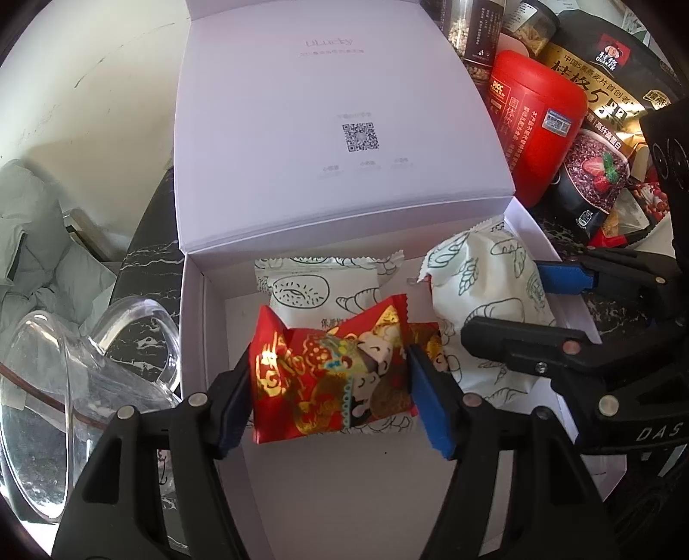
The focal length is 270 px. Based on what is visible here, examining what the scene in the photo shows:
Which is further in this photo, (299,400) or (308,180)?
(308,180)

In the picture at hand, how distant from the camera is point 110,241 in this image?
0.525m

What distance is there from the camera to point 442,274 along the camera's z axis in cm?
10.7

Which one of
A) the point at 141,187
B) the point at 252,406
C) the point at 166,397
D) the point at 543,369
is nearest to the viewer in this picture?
the point at 543,369

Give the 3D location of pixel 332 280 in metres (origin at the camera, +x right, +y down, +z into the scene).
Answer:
(-0.002, 0.002, 0.128)

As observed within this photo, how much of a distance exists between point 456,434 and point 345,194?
0.394 feet

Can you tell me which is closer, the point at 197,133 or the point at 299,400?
the point at 299,400

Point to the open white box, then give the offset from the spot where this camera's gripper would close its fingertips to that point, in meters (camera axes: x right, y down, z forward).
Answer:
(345,496), offset (0.005, 0.087, -0.021)

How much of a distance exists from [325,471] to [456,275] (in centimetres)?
12.3

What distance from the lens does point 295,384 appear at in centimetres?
8.4

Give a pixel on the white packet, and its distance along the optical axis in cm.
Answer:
(319, 288), 12.6 cm

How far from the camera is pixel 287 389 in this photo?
8.3 centimetres

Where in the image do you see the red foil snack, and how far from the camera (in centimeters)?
(332, 375), 8.6 centimeters

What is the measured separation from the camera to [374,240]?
0.160 metres

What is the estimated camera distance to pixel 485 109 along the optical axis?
0.488ft

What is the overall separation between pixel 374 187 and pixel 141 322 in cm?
19.9

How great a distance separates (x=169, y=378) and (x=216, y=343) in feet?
0.119

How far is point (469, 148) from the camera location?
14.6cm

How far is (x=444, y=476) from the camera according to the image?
112 millimetres

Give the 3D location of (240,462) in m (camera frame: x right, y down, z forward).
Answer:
(-0.053, 0.103, 0.113)
